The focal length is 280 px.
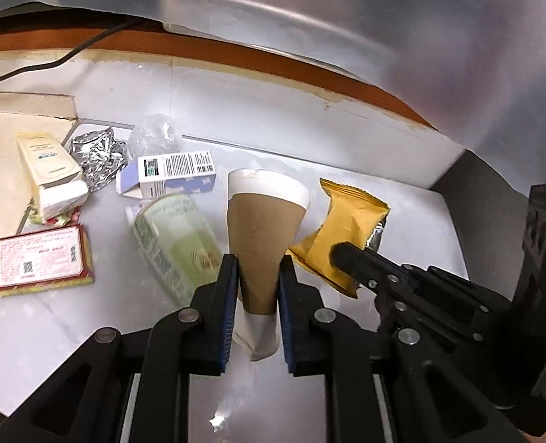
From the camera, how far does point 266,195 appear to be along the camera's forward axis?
12.5 centimetres

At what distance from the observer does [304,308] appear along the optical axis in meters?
0.092

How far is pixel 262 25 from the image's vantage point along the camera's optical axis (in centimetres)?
20.6

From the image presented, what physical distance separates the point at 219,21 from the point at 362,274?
24.6cm

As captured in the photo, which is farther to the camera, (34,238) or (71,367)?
(34,238)

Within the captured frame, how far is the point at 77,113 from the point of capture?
12.02 inches

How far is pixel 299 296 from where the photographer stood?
9.9 cm

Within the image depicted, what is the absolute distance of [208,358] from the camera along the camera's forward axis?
0.070 meters

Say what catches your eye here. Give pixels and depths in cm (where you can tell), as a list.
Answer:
- cream box (46, 165)
- green pouch (175, 252)
- clear plastic wad (155, 137)
- white-and-blue carton (171, 175)
- black cable (20, 70)
- crushed brown paper cup (264, 239): 12.1 cm

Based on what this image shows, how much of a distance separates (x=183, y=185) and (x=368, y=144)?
10.16 inches

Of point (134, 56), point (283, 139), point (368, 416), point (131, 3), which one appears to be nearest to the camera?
point (368, 416)

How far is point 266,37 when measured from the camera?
217 millimetres

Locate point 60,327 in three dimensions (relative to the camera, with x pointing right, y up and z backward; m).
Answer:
(-0.214, -0.116, -0.208)

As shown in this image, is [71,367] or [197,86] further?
[197,86]

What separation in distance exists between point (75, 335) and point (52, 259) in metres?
0.080

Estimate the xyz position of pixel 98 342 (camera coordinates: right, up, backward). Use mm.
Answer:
(-52, -38, -66)

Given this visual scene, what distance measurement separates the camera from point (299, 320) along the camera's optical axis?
0.283ft

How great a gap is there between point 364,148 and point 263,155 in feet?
0.481
